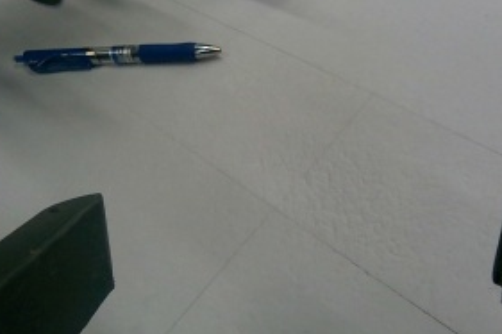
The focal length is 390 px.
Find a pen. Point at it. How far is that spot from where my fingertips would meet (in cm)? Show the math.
Where the fingertips would meet: pixel (296, 206), depth ≈ 11.2 cm
Pen: pixel (49, 61), depth ≈ 26.5 cm
Forward = object depth - fingertip depth = 26.5 - 11.2 = 15.3 cm
Right of the fingertips ≈ -15.7 cm
Down from the fingertips ≈ -9.0 cm
Total distance = sqrt(forward^2 + right^2 + down^2) = sqrt(15.3^2 + (-15.7)^2 + (-9.0)^2) = 23.7 cm
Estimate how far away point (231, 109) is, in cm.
23.4
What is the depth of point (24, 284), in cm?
6.1
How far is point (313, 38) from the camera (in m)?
0.26
